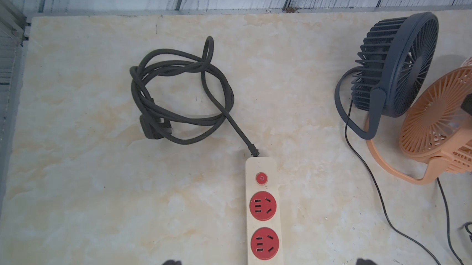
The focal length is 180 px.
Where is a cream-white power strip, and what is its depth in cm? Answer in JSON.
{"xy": [264, 234], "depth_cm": 23.8}
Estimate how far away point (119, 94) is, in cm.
29.2
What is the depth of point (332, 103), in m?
0.340
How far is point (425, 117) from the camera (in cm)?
29.3
